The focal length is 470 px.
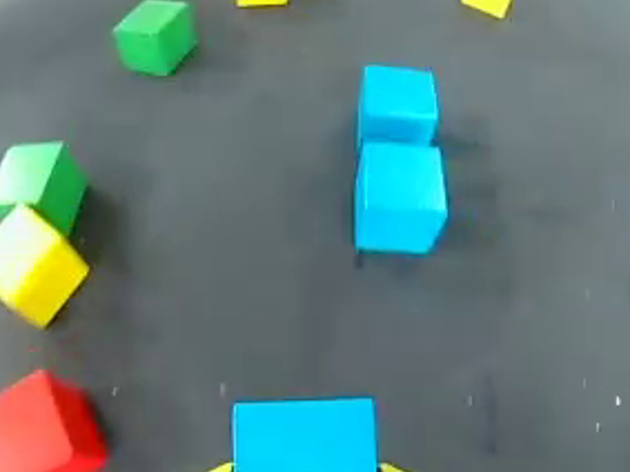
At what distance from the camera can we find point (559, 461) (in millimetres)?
142

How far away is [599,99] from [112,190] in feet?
0.90

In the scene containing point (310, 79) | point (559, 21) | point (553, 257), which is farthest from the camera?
point (559, 21)

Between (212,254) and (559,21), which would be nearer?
(212,254)

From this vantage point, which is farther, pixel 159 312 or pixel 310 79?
pixel 310 79

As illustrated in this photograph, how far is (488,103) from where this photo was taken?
231 millimetres

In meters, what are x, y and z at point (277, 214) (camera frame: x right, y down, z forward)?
(-0.015, -0.009, 0.191)

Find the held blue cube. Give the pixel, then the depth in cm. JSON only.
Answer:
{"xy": [306, 468], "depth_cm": 9.2}

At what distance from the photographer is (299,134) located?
0.21 meters

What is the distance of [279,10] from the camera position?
0.27 meters

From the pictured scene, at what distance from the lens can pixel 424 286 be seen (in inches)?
6.96

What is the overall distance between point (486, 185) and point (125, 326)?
6.42 inches

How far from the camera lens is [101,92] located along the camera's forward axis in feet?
0.75

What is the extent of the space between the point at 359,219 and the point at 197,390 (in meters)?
0.08

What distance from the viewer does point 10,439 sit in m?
0.11

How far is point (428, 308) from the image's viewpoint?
172mm

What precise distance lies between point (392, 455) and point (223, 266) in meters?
0.09

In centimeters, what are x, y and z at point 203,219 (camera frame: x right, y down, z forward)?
(-4.5, -0.7, 18.9)
